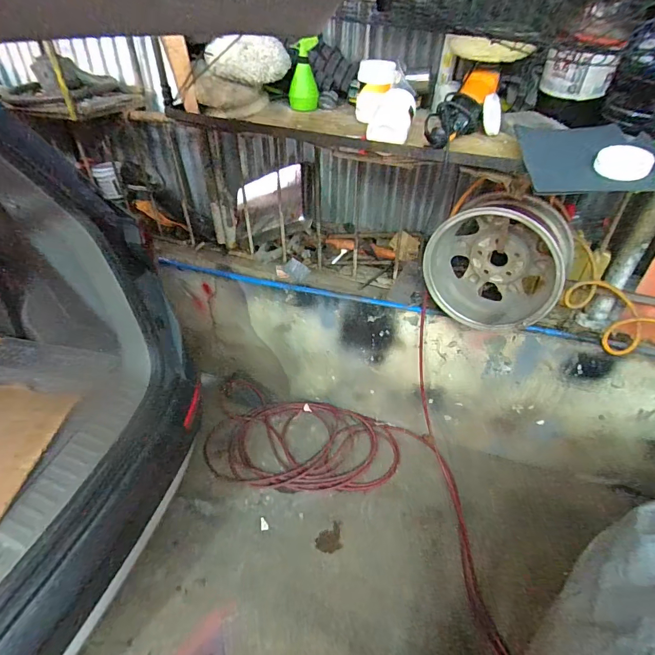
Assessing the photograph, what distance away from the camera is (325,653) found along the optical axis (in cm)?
120.8

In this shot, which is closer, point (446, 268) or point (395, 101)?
point (395, 101)

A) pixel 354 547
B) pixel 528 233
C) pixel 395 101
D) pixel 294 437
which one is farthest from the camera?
pixel 294 437

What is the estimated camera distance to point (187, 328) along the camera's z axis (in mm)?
1998

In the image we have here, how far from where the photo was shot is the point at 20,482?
96.1cm

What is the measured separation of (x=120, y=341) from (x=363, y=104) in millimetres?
1025

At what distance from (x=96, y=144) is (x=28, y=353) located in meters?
0.981

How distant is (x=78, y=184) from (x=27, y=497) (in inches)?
31.90

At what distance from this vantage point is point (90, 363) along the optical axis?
49.08 inches

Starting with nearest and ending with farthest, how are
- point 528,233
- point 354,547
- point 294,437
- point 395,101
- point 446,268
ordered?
point 395,101
point 528,233
point 446,268
point 354,547
point 294,437

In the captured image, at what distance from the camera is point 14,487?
37.40 inches

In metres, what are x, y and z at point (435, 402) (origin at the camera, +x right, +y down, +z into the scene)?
(0.477, 0.332, 1.710)

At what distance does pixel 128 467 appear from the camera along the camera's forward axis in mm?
1082

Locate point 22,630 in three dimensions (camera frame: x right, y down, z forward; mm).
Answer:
(-648, 644, 824)

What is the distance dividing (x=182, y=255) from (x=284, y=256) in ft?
1.761

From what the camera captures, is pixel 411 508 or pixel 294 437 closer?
pixel 411 508

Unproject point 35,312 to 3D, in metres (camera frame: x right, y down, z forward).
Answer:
(-0.979, -0.051, 1.297)

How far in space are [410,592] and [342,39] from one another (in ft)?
6.271

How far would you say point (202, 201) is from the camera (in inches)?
66.54

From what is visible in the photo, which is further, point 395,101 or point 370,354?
point 370,354

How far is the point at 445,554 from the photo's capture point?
1448 mm

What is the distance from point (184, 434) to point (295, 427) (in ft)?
2.352

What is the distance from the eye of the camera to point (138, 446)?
111.6 centimetres
